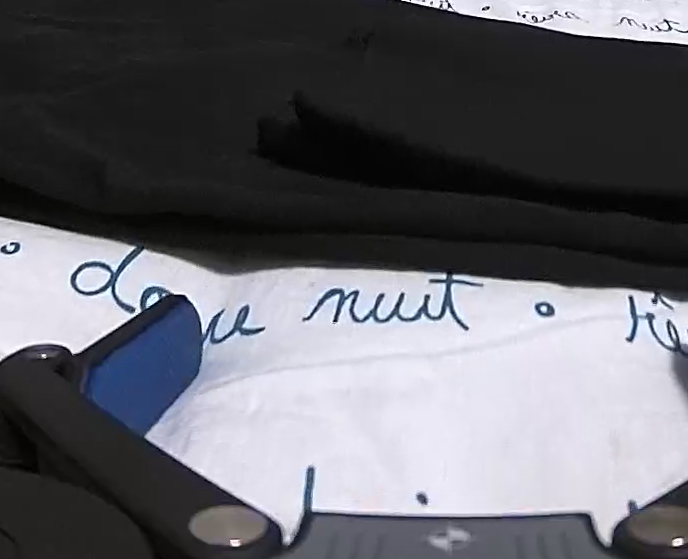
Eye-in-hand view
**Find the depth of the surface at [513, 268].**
16.8cm

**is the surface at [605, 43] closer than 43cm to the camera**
yep

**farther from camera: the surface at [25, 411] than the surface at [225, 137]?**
nope

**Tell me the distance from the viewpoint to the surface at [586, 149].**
18.8cm

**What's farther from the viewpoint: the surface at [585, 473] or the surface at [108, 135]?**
the surface at [108, 135]

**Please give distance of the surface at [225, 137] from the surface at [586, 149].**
10.2cm

